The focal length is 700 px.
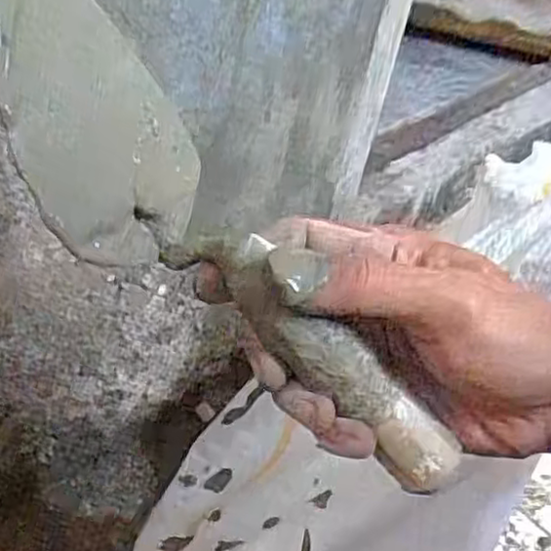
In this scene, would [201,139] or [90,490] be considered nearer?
[201,139]

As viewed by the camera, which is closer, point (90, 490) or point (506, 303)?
point (506, 303)

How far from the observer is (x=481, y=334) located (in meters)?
0.271

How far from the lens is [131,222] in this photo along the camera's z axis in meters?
0.298

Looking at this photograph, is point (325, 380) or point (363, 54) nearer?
point (325, 380)

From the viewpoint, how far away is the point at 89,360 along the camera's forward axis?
0.600 metres

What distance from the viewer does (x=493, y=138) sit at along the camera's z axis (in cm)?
94.7

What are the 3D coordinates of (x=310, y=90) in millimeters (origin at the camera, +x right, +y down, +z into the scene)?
(25, -144, 604)

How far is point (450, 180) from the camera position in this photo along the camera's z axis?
2.819 feet

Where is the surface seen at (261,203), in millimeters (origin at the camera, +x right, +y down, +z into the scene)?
(-14, -60, 644)

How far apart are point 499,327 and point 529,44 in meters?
1.017

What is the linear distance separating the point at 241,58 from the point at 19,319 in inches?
9.58

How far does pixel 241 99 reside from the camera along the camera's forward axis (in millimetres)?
548

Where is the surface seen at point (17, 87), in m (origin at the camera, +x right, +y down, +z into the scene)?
(-0.096, -0.068, 0.265)

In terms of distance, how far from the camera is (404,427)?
0.963ft

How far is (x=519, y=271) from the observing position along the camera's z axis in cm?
42.9

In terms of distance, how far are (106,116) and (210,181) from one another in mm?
283

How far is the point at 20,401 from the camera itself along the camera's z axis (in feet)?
1.823

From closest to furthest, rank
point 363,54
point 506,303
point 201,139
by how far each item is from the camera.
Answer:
point 506,303 < point 201,139 < point 363,54

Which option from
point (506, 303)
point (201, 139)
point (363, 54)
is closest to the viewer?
point (506, 303)

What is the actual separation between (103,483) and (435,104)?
0.713 meters

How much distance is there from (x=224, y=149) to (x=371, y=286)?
1.083 feet

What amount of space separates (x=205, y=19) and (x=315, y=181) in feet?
0.796
